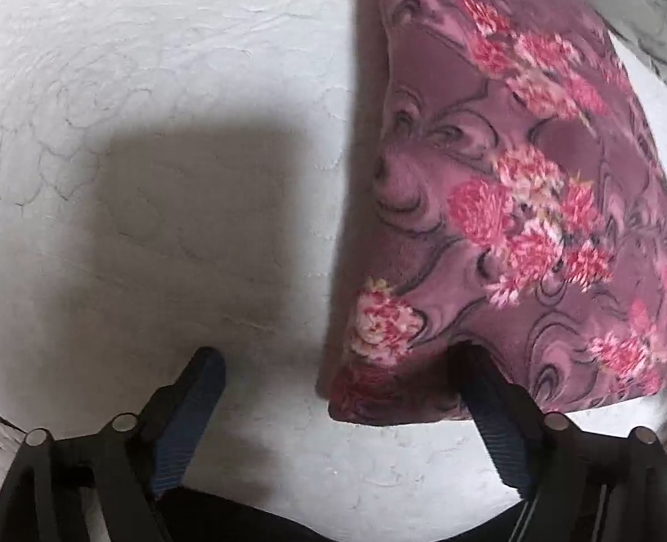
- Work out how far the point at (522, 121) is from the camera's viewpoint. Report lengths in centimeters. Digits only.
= 10.8
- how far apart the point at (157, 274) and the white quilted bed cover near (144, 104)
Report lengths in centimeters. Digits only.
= 7.7
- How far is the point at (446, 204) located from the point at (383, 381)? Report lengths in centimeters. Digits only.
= 6.1
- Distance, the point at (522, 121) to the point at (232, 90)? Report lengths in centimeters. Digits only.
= 11.9
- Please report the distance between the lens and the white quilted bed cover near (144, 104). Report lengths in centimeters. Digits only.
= 12.5
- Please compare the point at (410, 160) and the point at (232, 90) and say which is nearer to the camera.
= point at (410, 160)
